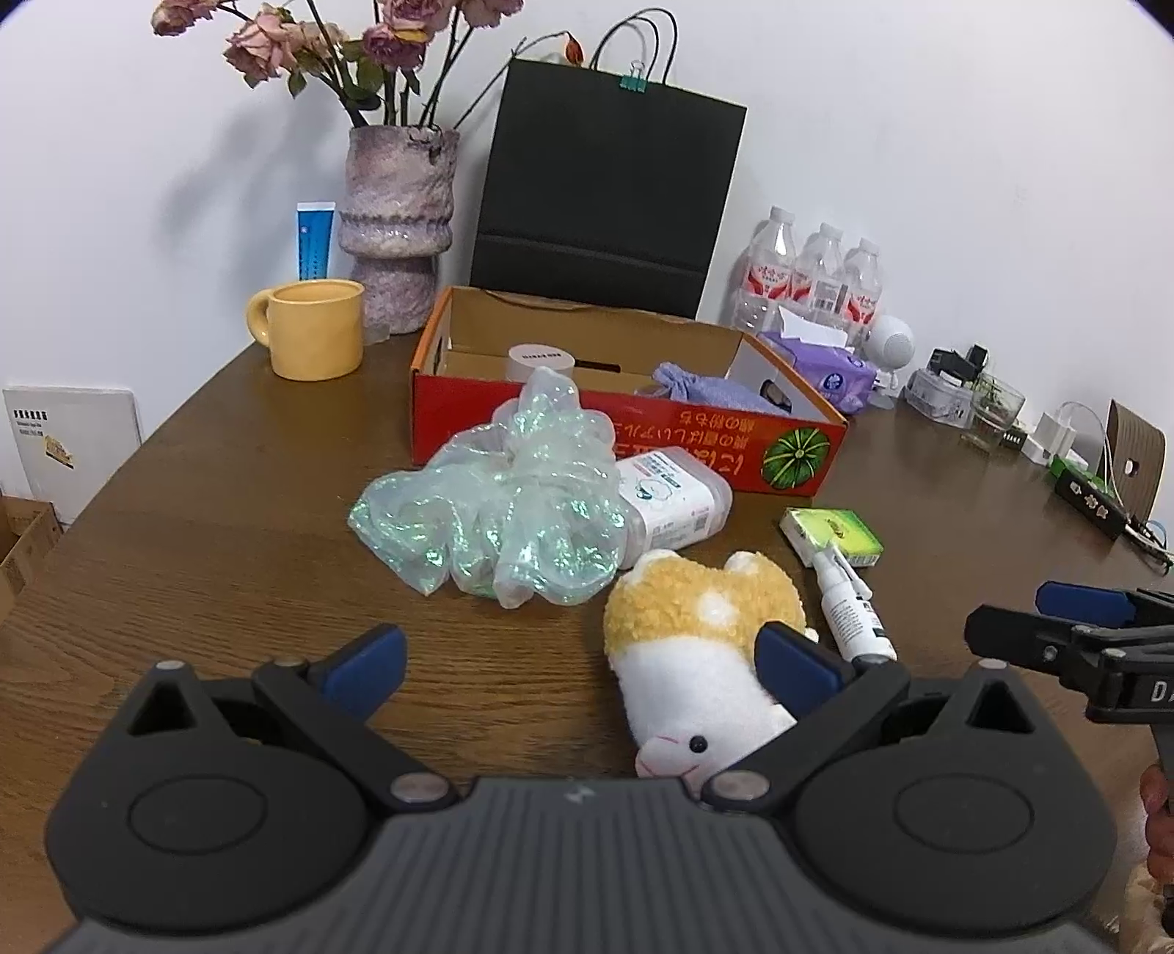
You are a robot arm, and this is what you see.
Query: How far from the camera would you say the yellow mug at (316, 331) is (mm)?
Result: 430mm.
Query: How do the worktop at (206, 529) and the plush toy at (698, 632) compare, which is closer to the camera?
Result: The plush toy.
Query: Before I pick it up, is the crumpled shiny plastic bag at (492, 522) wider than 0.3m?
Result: No.
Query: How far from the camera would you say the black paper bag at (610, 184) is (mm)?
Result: 498mm.
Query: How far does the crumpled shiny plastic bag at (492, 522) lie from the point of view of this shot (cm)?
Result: 24.5cm.
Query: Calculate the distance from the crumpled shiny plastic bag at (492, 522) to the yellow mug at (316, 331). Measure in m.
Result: 0.310m.
